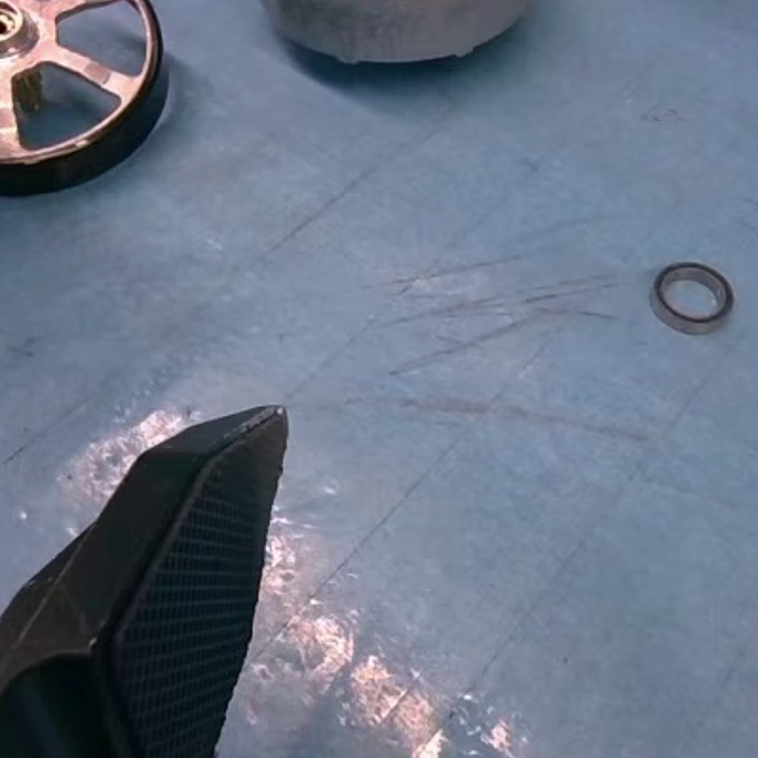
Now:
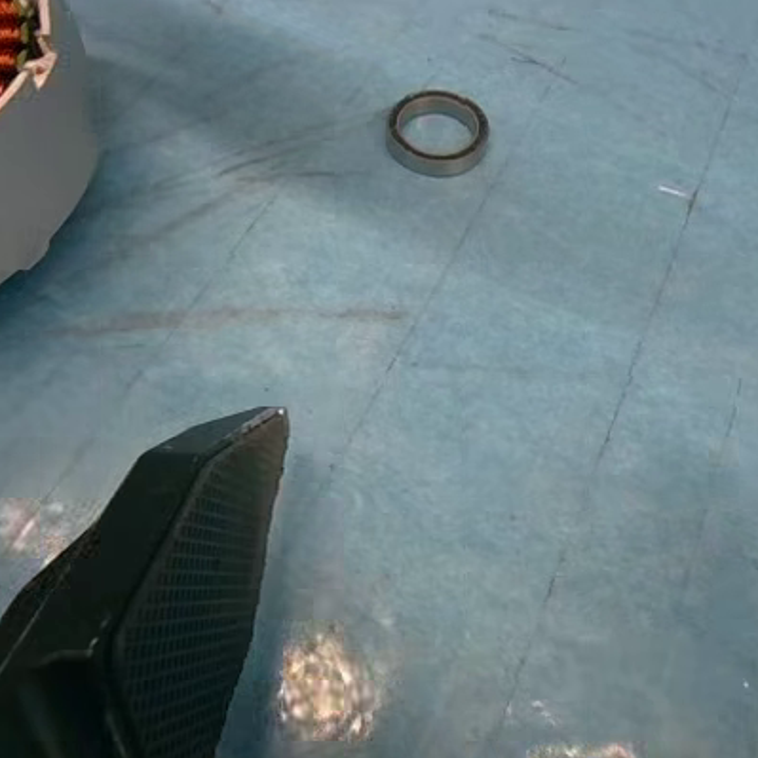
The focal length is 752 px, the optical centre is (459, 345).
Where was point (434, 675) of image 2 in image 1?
[633, 713]
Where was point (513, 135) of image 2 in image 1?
[752, 309]
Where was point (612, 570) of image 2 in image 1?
out of view
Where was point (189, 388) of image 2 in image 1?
[485, 462]
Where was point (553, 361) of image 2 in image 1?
[757, 500]
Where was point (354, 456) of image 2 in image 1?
[596, 539]
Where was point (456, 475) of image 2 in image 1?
[669, 571]
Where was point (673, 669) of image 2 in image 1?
out of view
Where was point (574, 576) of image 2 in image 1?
[748, 670]
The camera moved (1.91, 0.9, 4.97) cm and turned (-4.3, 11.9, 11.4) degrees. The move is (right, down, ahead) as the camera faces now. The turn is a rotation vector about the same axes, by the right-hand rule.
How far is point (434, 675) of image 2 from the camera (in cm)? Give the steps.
Match in image 1: (633, 713)
Lens distortion: small
With the camera's turn undone = (633, 713) rotated by (4.3, -11.9, -11.4) degrees = (531, 611)
Disparity in x = 531 - 434 = 97 px
Pixels from centre = 531 - 459 = 72 px
Depth = (focal length * move right - pixels from centre * move ahead) / disparity = (752 * 1.91 - 72 * 4.97) / 97 = (1436.32 - 357.84) / 97 = 1078.48 / 97 = 11.1 cm
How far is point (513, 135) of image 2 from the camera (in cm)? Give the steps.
Match in image 1: (752, 309)
Lens distortion: small
With the camera's turn undone = (752, 309) rotated by (4.3, -11.9, -11.4) degrees = (568, 216)
Disparity in y = 216 - 135 = 81 px
Pixels from centre = 216 - 345 = -129 px
Depth = (focal length * move down - pixels from centre * move ahead) / disparity = (752 * 0.9 - (-129) * 4.97) / 81 = (676.8 - (-641.13)) / 81 = 1317.93 / 81 = 16.3 cm
